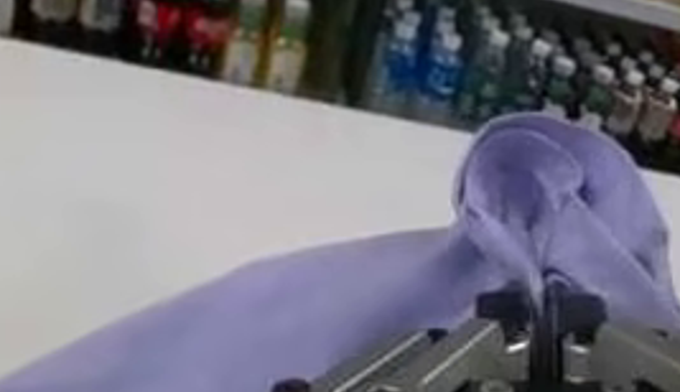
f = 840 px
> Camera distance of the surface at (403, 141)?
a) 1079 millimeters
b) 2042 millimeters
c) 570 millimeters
c)
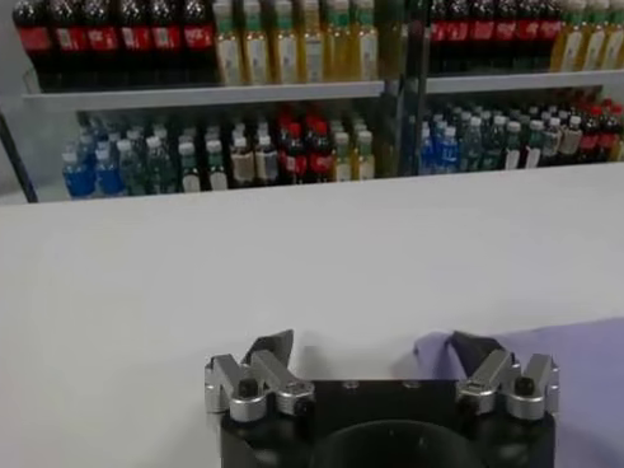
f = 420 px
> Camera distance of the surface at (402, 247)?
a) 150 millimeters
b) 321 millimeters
b)
